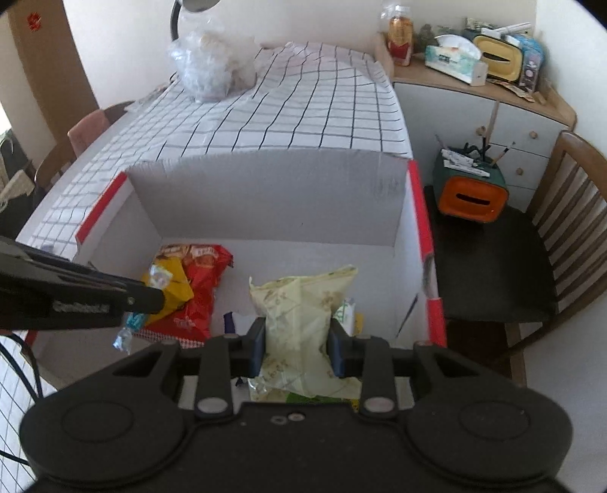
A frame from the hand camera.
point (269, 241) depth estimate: 30.4 centimetres.
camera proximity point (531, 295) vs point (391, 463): Point (391, 463).
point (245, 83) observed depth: 59.8 centimetres.
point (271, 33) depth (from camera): 74.9 centimetres.
